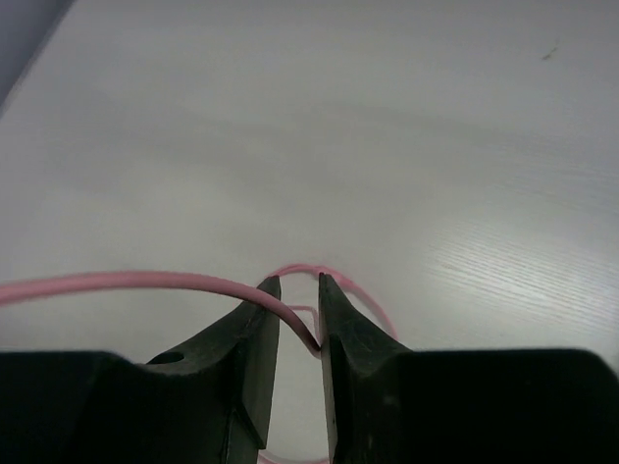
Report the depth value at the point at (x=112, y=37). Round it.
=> 53 centimeters
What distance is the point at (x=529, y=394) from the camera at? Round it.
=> 3 centimeters
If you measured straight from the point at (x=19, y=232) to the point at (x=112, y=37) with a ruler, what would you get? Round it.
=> 29 centimeters
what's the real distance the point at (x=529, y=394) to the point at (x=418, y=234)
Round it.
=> 31 centimeters
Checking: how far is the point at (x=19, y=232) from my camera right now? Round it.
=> 46 centimeters
